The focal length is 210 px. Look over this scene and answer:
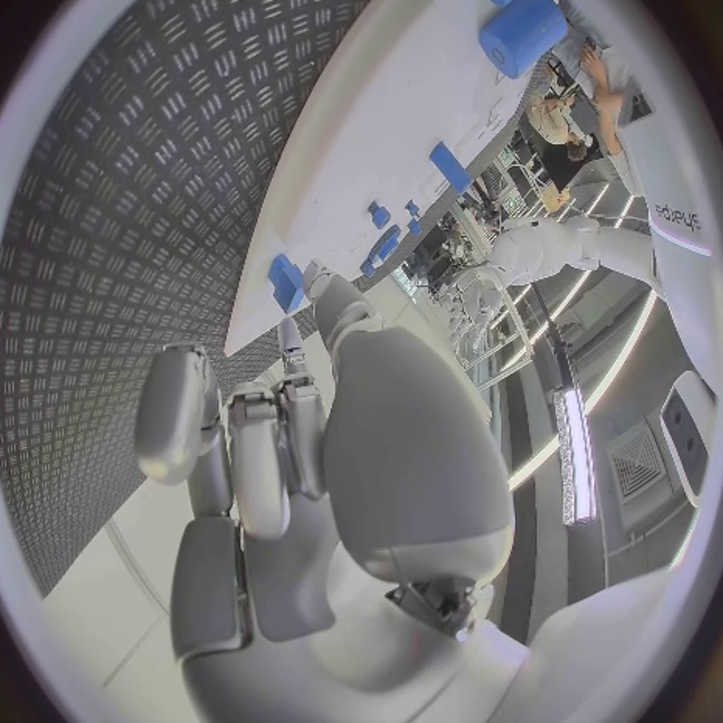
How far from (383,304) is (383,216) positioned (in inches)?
54.28

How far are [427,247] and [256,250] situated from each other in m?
1.997

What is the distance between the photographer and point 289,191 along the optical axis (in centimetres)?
8.1

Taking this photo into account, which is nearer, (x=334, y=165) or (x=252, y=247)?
(x=334, y=165)

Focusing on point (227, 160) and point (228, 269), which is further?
point (228, 269)

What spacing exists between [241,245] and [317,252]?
0.235ft

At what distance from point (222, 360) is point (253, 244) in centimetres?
12.2

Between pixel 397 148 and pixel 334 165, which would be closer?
pixel 334 165

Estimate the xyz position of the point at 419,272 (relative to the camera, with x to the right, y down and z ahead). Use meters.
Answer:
(0.587, -0.712, 1.988)

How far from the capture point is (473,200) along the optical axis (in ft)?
2.294

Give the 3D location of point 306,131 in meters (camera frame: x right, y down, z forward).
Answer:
(-0.021, -0.076, 0.064)

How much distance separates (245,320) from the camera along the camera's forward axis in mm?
152

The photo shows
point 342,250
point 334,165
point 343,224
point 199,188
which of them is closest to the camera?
point 199,188

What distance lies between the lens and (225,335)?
15.3 centimetres

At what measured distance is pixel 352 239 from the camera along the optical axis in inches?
7.92

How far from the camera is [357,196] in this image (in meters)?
0.121

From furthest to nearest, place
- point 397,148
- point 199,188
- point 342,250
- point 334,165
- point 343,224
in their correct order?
point 342,250, point 343,224, point 397,148, point 334,165, point 199,188

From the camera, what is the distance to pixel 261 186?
78 mm

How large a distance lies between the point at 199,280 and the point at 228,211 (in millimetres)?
35

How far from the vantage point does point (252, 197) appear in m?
0.079

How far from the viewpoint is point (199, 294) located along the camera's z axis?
94mm

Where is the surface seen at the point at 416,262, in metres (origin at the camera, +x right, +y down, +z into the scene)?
(0.546, -0.772, 1.940)

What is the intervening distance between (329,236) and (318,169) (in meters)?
0.079
